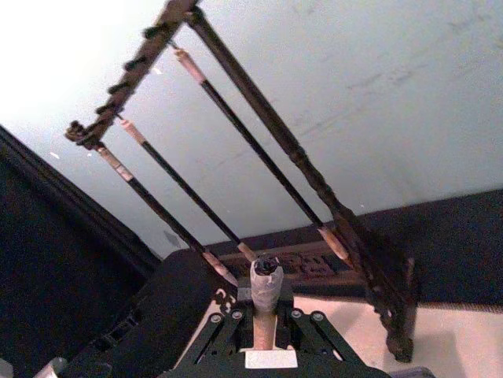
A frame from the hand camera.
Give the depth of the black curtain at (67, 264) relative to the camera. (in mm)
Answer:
945 mm
